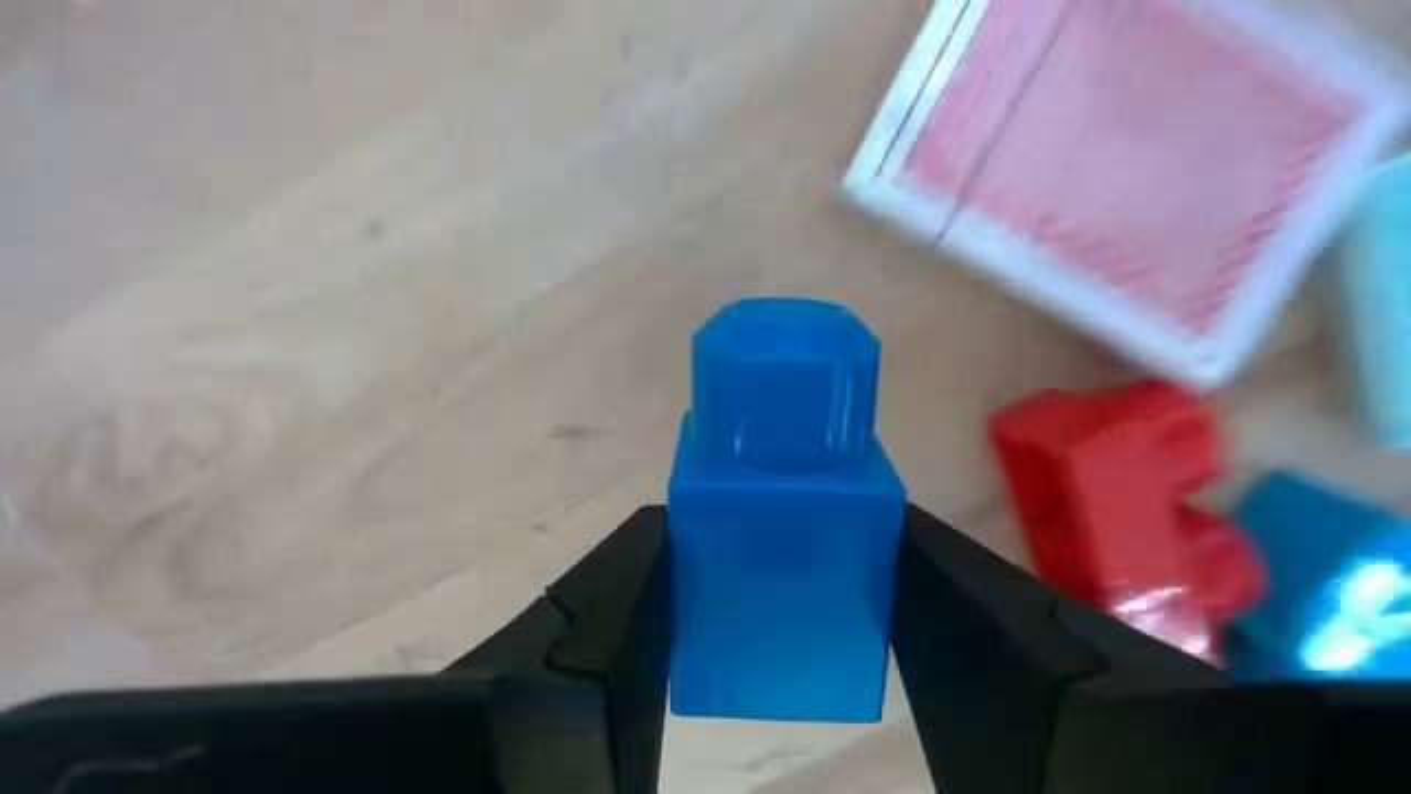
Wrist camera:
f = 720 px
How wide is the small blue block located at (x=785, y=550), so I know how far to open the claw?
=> Roughly 3.1 cm.
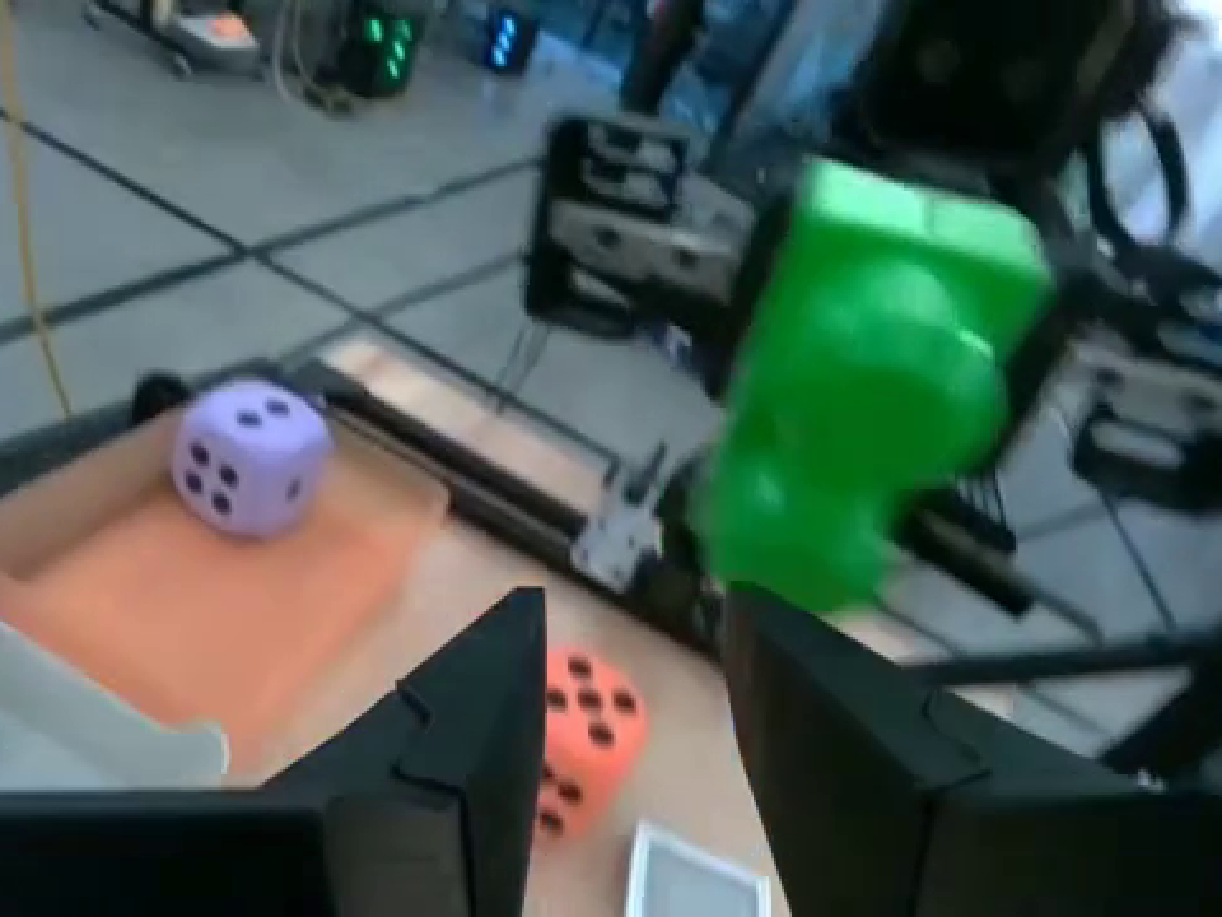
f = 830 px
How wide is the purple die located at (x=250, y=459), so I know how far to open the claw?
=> Roughly 9.9 cm.
